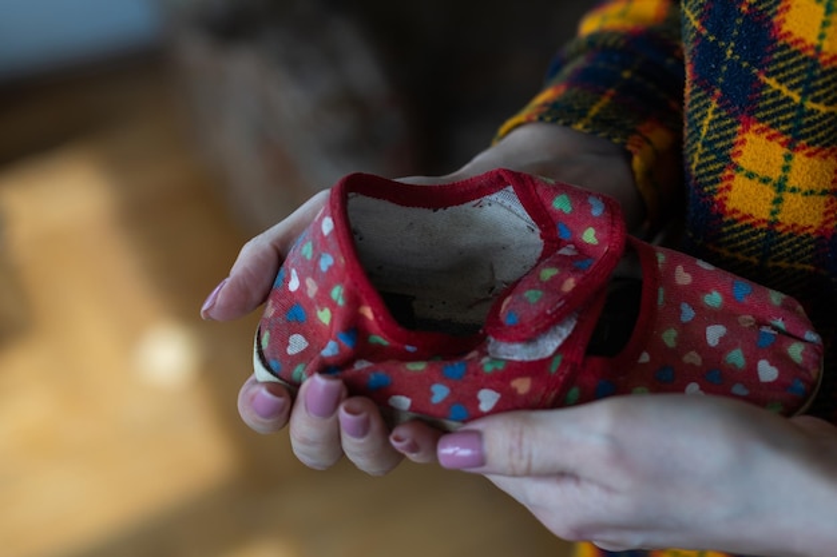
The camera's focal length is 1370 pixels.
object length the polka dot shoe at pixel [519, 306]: 15.0 cm.
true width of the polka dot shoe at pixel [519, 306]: 6.4 cm.
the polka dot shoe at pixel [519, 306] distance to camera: 36.6 cm.
